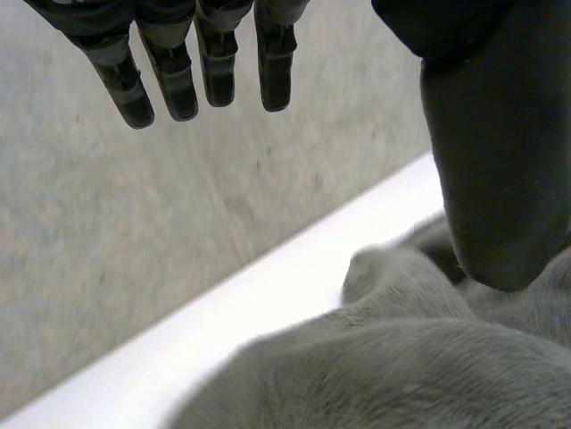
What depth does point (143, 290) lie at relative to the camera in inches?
20.78

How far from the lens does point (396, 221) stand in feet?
1.697

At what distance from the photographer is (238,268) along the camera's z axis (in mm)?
614

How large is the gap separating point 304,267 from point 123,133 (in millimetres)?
334

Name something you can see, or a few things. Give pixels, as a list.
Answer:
- towel (401, 366)

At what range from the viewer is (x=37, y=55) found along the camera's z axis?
46.6cm

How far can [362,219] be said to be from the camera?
1.965 ft

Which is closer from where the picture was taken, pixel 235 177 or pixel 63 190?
pixel 63 190

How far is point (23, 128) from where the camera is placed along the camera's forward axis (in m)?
0.455

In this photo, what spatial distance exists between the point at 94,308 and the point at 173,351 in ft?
0.505

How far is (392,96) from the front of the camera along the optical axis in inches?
33.16

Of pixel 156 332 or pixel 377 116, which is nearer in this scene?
pixel 156 332

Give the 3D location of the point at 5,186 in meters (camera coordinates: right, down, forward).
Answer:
(-0.359, -0.040, 0.444)

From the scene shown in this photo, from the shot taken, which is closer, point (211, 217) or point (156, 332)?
point (156, 332)

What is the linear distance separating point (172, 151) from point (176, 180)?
0.151 ft

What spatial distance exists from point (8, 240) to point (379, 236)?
1.596ft

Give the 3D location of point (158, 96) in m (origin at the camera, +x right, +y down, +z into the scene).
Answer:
(-0.201, -0.189, 0.547)

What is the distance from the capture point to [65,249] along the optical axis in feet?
1.561
